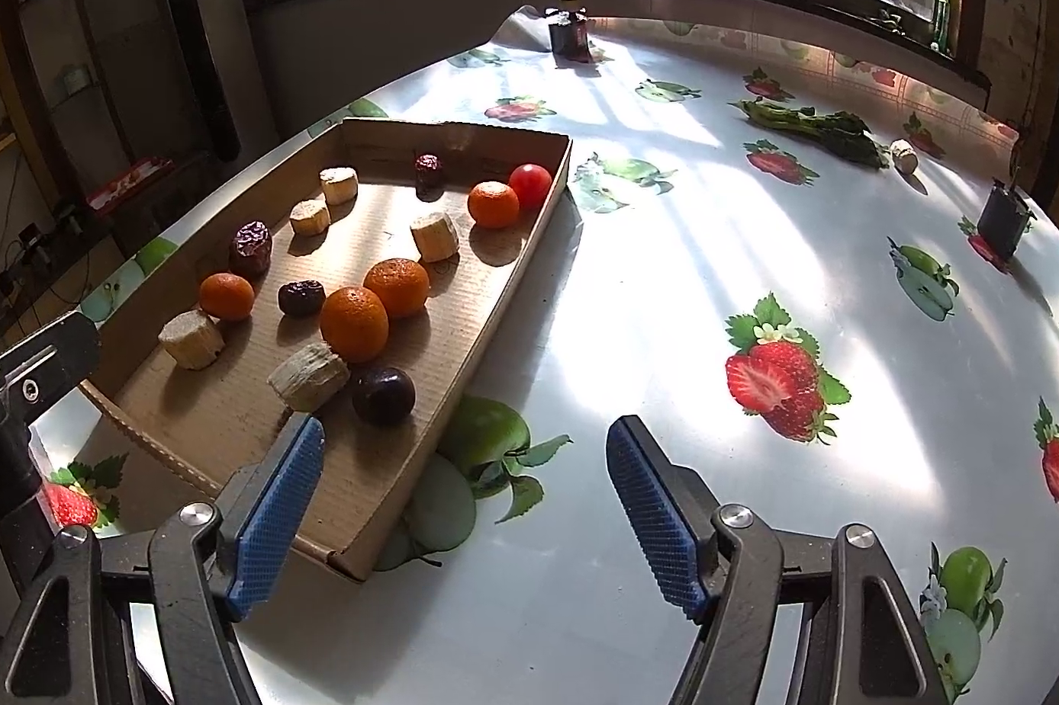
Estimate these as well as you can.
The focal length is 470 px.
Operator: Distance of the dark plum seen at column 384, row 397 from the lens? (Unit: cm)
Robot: I'd say 18.8 centimetres.
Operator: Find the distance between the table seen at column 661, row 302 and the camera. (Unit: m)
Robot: Estimated at 0.239 metres.
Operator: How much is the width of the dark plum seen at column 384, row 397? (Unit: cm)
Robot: That'd be about 2.7 centimetres.
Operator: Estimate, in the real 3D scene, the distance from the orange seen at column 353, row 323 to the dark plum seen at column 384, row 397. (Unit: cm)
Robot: My estimate is 3.8 centimetres.
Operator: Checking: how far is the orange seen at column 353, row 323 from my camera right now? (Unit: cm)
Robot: I'd estimate 20.6 centimetres.
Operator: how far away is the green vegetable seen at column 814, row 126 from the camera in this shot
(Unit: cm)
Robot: About 37.2 centimetres from the camera.
